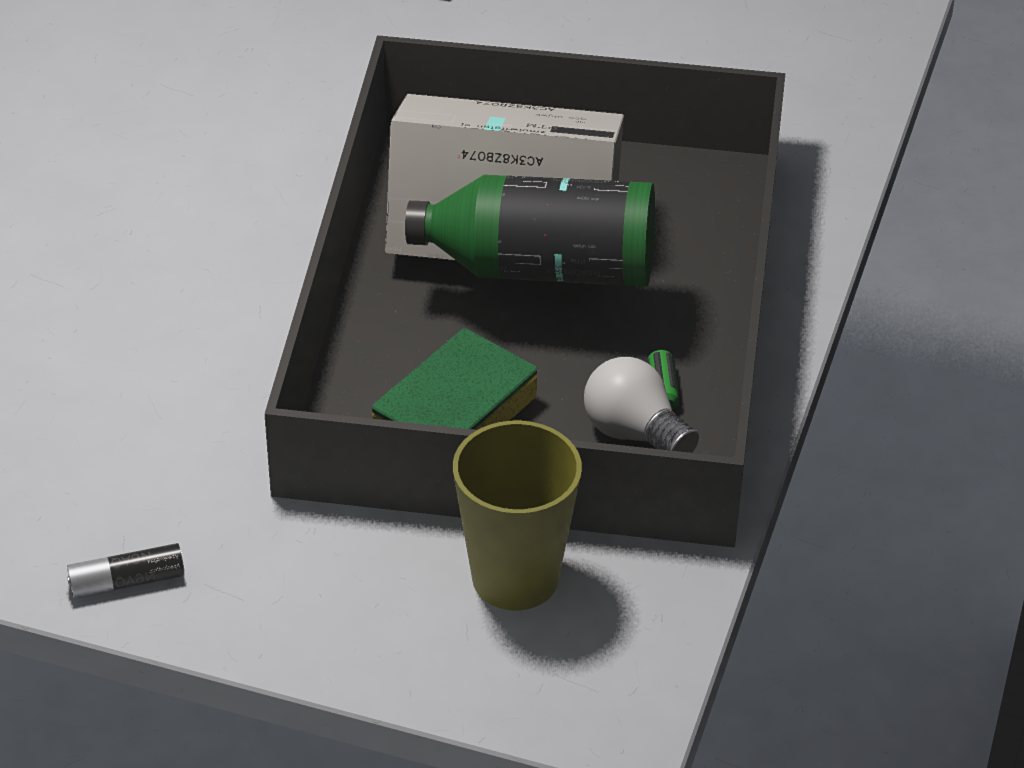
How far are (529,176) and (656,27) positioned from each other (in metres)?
0.323

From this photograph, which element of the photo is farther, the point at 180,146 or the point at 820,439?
the point at 820,439

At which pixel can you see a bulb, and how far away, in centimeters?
[635, 406], 168.8 centimeters

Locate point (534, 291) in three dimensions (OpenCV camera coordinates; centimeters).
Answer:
(1.6, -6.5, 183.0)

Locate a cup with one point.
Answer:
(516,538)

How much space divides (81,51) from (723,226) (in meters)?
0.527

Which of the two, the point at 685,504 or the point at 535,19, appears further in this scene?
the point at 535,19

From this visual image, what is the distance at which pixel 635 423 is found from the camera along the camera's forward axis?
1.689 meters

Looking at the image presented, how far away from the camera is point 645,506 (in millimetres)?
1647

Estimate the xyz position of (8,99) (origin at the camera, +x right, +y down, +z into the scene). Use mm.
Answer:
(-381, -216, 1984)

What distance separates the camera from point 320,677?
1.581m

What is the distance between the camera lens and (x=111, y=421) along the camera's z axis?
1737mm

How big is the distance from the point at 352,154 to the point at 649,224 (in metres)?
0.230

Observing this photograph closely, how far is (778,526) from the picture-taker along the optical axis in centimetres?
268.3

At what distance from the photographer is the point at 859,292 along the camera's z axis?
9.654 ft

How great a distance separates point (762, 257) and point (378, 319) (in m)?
0.269

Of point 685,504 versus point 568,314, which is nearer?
point 685,504

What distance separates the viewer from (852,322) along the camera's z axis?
2.907 metres

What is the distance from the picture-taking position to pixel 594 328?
1.803 m
